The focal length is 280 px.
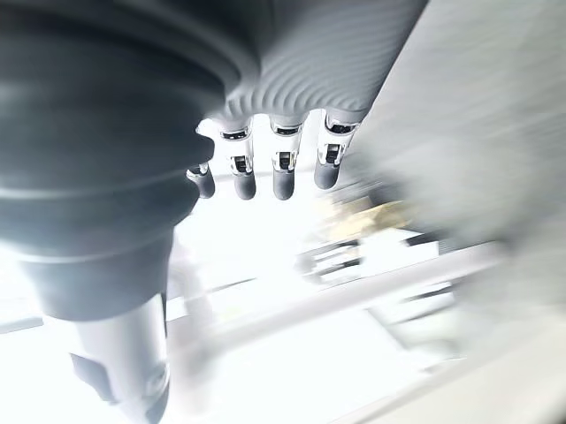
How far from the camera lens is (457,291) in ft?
2.342

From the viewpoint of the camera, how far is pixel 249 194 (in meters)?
0.228

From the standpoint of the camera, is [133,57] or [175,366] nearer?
[133,57]

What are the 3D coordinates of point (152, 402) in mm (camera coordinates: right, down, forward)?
(-51, 77, 122)

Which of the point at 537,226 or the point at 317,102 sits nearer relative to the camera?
the point at 317,102

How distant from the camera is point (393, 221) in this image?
0.859 metres

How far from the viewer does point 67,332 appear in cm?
7.2

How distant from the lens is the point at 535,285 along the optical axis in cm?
57.0

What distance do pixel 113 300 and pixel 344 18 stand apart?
0.263 ft

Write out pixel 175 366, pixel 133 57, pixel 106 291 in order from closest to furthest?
pixel 133 57 < pixel 106 291 < pixel 175 366

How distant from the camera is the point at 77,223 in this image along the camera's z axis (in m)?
0.052

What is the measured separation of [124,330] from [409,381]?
0.491 metres

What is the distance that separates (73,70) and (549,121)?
764 mm

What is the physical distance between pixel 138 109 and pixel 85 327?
0.192 feet

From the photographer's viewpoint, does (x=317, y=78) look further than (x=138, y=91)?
Yes

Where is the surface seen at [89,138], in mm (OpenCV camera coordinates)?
(-29, -14, 46)

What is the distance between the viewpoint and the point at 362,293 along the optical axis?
1.837 feet

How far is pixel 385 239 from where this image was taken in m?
0.892

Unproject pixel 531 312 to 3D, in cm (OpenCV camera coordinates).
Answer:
(54.8, 18.1, 58.1)

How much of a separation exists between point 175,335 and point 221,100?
39.1cm

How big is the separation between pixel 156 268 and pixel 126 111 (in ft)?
0.124

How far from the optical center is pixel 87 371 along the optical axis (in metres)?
0.090

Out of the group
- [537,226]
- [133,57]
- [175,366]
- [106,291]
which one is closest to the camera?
[133,57]
